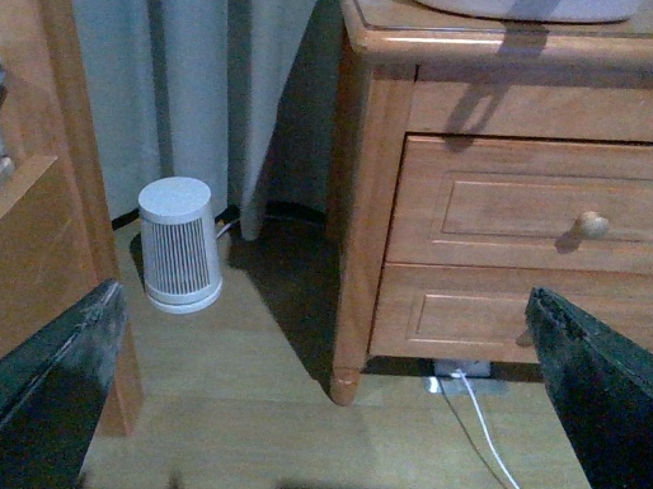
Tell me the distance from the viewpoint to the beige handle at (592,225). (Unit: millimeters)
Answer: 468 mm
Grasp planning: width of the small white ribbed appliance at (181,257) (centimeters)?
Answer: 11.7 cm
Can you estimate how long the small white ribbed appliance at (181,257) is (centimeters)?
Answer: 22.7 cm
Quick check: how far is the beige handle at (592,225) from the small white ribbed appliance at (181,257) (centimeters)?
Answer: 57.0 cm
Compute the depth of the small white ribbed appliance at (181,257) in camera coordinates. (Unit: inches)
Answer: 32.0 in
